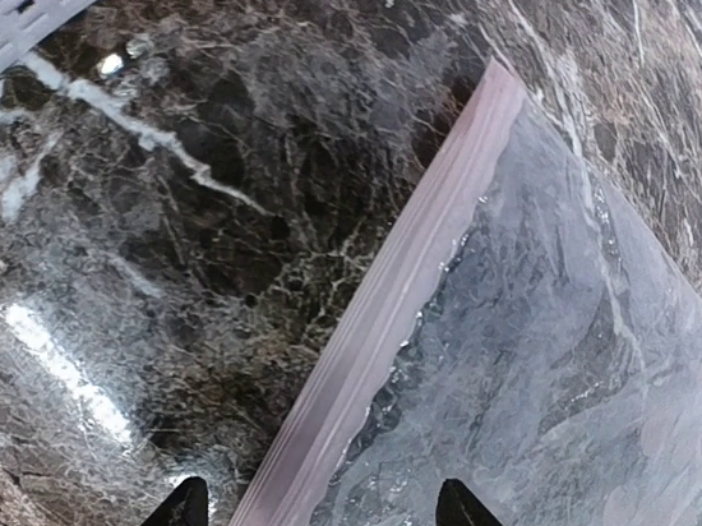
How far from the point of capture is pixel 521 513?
154mm

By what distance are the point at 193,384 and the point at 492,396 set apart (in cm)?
9.8

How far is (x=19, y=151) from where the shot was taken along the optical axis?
91mm

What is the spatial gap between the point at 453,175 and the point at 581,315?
78 mm

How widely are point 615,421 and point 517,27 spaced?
0.172 metres

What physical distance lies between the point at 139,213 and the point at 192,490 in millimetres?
69

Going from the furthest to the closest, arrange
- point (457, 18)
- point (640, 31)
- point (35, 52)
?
point (640, 31) > point (457, 18) > point (35, 52)

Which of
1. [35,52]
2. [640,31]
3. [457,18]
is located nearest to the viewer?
[35,52]

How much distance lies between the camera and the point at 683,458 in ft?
0.657

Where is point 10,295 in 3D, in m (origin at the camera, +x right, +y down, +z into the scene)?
(-0.091, 0.008, 0.092)

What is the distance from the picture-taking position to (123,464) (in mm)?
104

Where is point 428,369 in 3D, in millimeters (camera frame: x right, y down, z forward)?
(24, 33, 132)

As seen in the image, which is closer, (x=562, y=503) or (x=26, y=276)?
(x=26, y=276)

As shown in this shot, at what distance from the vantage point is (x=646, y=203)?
0.164m

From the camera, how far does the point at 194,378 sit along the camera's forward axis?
0.110 m

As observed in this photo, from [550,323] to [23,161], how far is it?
17.6 cm

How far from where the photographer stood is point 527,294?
0.143 meters

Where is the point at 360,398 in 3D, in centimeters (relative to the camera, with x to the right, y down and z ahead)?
(0.3, 4.0, 12.6)

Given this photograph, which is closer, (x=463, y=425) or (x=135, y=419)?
(x=135, y=419)

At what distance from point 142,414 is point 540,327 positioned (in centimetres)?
13.3

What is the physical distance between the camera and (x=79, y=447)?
0.100 meters

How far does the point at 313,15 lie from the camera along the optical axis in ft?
0.374
